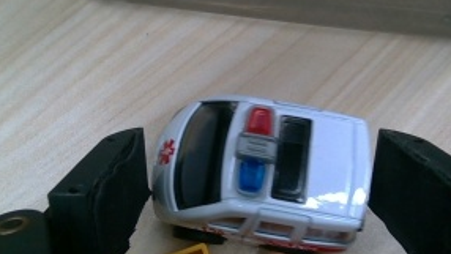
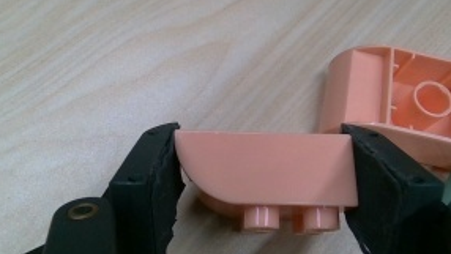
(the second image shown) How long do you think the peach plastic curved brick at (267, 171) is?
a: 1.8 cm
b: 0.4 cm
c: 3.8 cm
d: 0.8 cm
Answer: c
